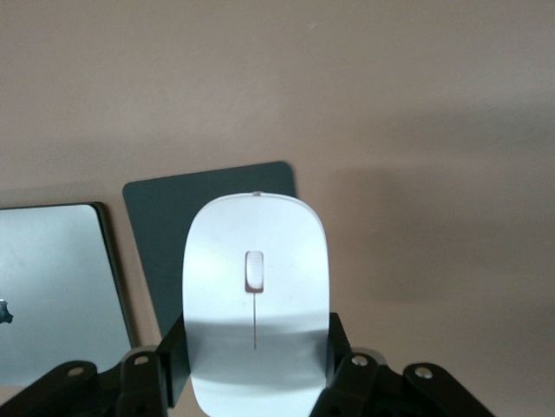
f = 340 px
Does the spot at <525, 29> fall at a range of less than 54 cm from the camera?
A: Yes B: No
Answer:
A
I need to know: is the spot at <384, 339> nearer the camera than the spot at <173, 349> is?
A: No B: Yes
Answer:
A
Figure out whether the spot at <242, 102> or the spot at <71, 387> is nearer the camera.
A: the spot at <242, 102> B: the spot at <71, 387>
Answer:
B
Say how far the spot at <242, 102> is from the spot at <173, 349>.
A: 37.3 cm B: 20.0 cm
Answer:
B
